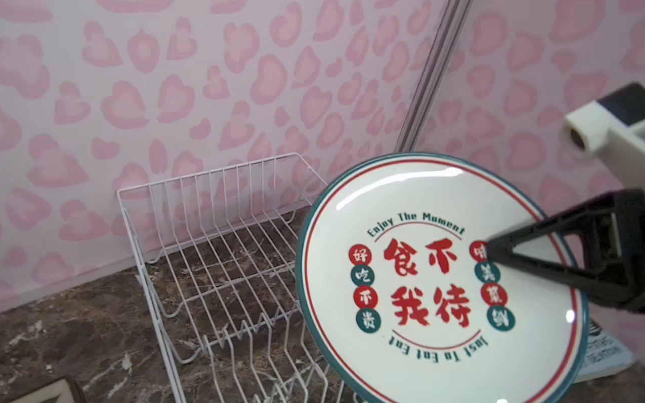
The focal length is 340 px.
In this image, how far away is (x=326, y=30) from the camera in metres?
0.598

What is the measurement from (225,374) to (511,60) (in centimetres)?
71.9

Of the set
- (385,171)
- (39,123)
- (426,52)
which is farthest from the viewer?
(426,52)

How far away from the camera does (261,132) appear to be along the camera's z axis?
607 mm

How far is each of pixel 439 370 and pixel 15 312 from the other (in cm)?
54.5

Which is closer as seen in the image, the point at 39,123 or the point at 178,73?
the point at 39,123

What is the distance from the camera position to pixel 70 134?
401 mm

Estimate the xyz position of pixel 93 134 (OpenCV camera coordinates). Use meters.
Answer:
(-0.311, -0.087, 0.420)

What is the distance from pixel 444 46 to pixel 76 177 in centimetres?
73.0

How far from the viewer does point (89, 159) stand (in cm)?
43.0

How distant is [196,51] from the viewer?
1.536 feet

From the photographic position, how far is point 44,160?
0.392 meters

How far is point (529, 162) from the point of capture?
0.741m

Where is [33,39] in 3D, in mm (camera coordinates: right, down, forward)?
(-319, -169, 338)

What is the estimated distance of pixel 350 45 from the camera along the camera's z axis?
648 millimetres

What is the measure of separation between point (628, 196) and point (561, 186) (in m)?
0.509

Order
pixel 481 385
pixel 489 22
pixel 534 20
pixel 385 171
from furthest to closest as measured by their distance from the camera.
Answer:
pixel 489 22, pixel 534 20, pixel 385 171, pixel 481 385

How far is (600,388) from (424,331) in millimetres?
463

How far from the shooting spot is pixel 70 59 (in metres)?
0.369

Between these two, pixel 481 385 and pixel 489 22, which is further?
pixel 489 22

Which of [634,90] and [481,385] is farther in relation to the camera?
[634,90]

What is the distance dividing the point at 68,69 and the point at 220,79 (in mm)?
203

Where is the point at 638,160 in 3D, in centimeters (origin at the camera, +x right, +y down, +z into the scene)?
(20.9, -2.3, 28.0)
